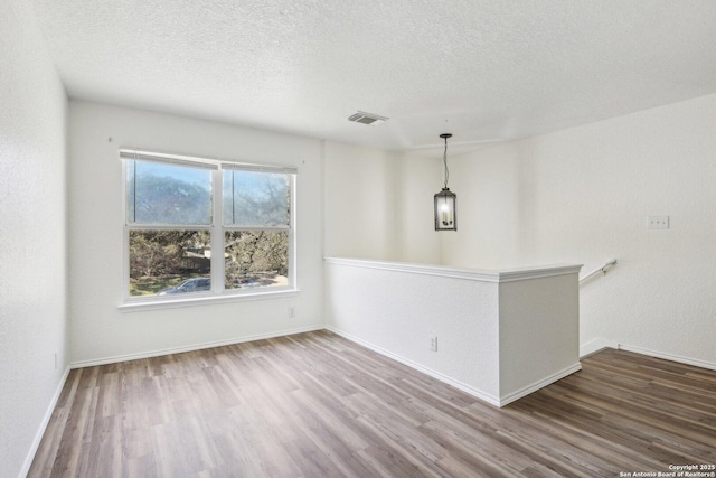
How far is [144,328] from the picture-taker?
3.61 metres

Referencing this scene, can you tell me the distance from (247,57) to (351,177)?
8.26 ft

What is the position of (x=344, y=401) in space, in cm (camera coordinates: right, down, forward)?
(-10, 119, 265)

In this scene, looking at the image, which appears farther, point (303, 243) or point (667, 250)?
point (303, 243)

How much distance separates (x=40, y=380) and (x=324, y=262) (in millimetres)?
2948

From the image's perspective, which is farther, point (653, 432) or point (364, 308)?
point (364, 308)

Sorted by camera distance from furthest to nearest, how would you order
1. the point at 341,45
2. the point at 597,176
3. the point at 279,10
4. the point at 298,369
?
the point at 597,176, the point at 298,369, the point at 341,45, the point at 279,10

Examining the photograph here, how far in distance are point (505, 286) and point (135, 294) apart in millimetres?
3476

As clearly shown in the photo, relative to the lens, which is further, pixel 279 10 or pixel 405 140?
pixel 405 140

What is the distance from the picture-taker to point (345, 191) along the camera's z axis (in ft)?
15.9

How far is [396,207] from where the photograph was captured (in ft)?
17.5

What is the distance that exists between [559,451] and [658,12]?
251 centimetres

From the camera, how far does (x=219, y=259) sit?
4.06 metres

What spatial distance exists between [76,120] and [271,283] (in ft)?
8.19

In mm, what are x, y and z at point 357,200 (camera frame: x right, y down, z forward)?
(-8, -522, 4953)

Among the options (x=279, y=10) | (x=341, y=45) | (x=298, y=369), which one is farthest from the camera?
(x=298, y=369)

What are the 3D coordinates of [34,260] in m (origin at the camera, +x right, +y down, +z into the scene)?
(-1.88, 0.12, 2.10)

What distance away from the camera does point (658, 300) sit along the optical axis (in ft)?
11.5

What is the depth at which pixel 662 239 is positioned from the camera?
3.48 meters

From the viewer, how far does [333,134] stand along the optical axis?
14.5ft

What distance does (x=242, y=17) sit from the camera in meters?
2.08

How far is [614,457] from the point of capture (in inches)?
76.5

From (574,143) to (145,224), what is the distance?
470 centimetres
